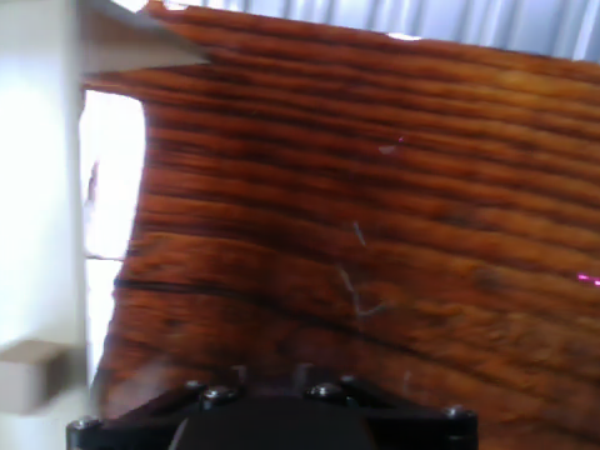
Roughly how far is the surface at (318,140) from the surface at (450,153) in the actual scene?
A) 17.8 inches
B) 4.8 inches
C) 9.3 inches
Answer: B
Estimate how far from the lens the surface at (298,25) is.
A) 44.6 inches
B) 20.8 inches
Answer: B
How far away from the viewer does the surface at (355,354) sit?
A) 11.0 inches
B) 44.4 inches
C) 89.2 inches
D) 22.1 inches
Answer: D
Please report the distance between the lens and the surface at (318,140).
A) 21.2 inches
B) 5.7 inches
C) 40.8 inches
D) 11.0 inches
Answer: A
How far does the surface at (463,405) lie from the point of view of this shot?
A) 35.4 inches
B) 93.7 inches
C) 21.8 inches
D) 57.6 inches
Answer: C
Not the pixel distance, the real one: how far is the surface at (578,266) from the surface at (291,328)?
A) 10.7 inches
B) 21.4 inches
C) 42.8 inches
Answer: A
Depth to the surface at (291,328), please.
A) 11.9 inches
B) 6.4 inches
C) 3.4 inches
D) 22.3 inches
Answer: D
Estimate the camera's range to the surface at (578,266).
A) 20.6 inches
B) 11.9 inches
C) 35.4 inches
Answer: A
